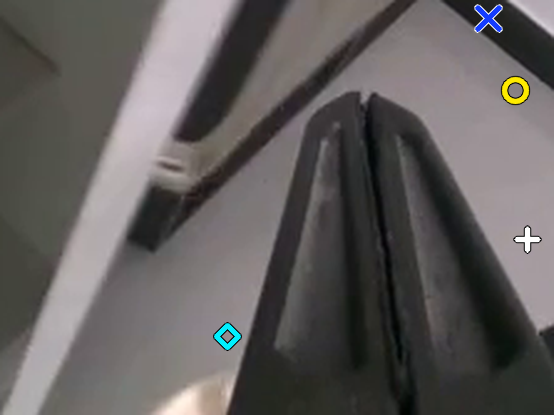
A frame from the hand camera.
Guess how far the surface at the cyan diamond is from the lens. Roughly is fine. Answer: Somewhere near 35 in.
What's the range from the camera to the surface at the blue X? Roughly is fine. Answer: I'd say 48 in.
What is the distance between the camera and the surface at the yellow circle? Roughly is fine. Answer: It's roughly 48 in from the lens.
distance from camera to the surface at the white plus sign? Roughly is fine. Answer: Depth: 43 in.
